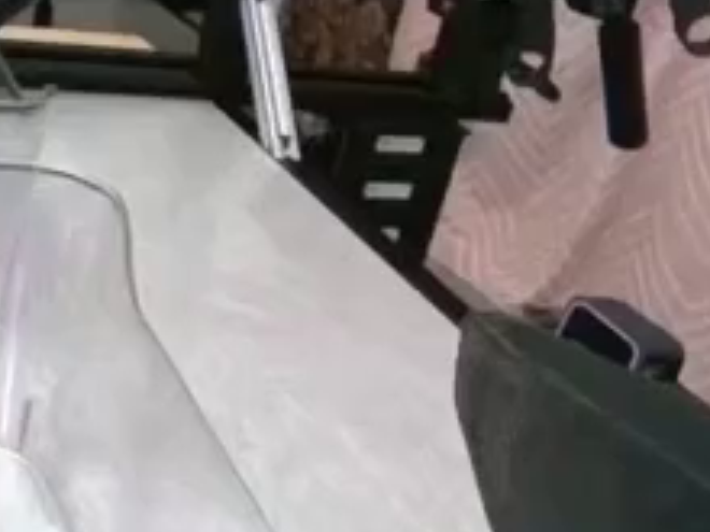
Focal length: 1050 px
**Question:** How far off is the surface at column 272, row 133 from whoever took this picture?
**Answer:** 72.2 centimetres

**Question:** How far apart, point to point, are the surface at column 272, row 133 and the surface at column 321, row 459?
**Answer:** 35.3 centimetres

**Question:** How far does the camera sit from the surface at column 340, row 130?
**Answer:** 79.9 centimetres

**Question:** Q: distance between the surface at column 85, row 137 and the surface at column 472, row 240?
**Answer:** 55.9 centimetres

**Question:** Is it the surface at column 388, row 298 or the surface at column 321, row 459 that's farther from the camera?
**Answer:** the surface at column 388, row 298

**Question:** How far do you reckon the surface at column 388, row 298 is from the surface at column 340, row 130?
**Answer:** 26.5 centimetres

